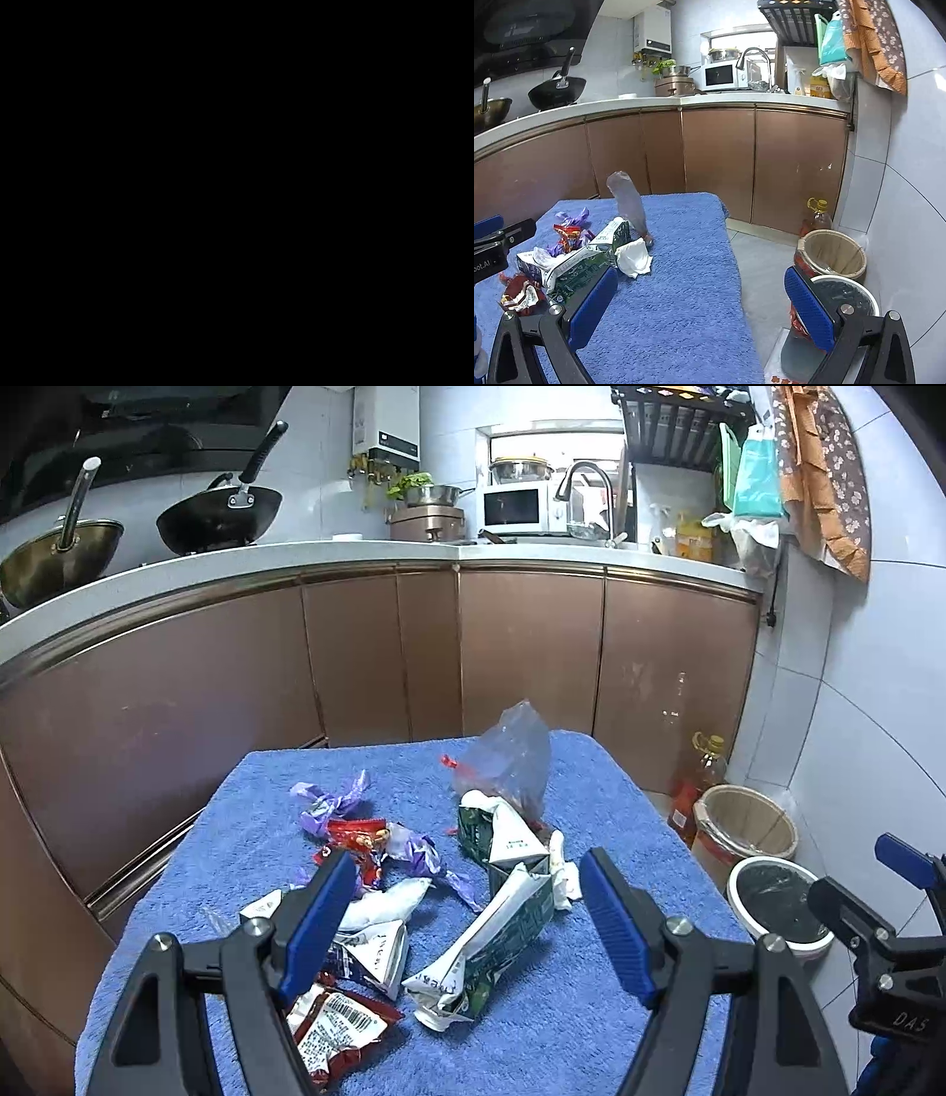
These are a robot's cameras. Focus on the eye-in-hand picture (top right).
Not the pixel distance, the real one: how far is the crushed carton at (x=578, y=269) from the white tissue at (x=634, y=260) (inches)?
Best guess: 3.8 in.
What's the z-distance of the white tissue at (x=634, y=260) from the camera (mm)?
The white tissue at (x=634, y=260) sits about 291 mm away.
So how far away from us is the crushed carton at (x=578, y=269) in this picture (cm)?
It's 21.5 cm away.
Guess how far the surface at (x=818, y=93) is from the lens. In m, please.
About 1.055 m.
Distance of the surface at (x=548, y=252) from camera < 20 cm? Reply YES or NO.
NO
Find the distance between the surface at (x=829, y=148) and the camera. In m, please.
That's 0.770 m.
